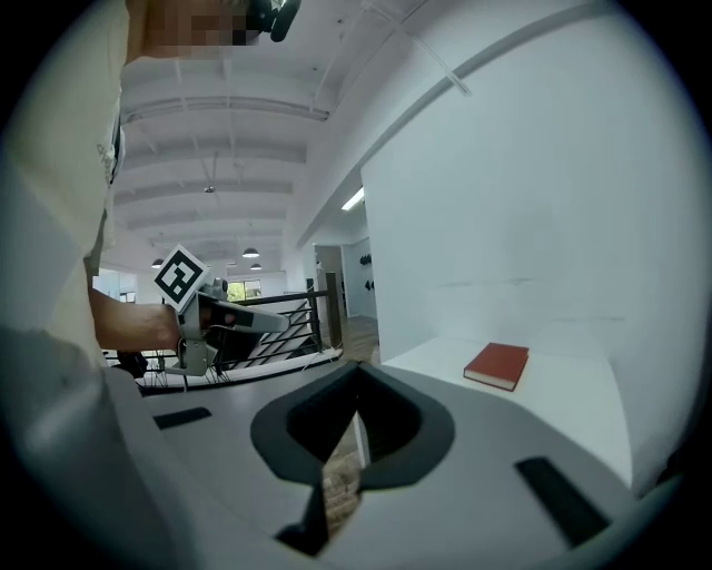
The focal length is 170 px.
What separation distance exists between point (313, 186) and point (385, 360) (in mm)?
2514

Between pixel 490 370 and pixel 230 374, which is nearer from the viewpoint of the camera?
pixel 490 370

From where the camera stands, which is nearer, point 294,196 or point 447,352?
point 447,352

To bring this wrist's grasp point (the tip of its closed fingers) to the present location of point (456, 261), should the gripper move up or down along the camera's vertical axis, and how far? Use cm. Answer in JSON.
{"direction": "up", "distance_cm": 15.2}

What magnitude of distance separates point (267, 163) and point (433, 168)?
137.24 inches

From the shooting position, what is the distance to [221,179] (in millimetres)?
2817

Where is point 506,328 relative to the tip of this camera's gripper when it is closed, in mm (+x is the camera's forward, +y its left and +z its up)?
(431, -614, -139)

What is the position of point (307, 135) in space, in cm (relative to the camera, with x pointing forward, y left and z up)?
(218.3, 81.3, 240.0)

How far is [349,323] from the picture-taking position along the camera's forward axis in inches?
168.99

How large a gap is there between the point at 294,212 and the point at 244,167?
1493mm

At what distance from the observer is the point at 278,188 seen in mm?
3652

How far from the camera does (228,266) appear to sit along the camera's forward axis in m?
4.983

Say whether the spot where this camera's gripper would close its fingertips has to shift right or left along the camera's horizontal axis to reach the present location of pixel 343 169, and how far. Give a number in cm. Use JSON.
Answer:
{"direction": "left", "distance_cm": 13.3}

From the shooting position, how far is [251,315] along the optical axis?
197mm

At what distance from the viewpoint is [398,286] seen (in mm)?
1090

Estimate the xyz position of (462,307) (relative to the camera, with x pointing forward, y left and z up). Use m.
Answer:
(0.720, -0.498, -0.124)

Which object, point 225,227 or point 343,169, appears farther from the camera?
point 225,227

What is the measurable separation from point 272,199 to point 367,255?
3.104m

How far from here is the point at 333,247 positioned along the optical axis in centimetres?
488.7

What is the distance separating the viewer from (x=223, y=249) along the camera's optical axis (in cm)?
480.4

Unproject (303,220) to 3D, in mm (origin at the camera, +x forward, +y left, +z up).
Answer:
(3004, 1024, 1151)

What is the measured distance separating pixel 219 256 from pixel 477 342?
6824 millimetres

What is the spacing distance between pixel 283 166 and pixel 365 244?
2.737 m

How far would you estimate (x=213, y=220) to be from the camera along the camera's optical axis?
411.5cm

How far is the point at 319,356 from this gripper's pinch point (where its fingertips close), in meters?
2.391

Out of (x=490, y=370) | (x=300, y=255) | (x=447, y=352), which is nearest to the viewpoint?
(x=490, y=370)

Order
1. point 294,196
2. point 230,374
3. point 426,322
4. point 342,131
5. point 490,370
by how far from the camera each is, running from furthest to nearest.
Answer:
point 294,196 > point 230,374 > point 342,131 > point 426,322 > point 490,370
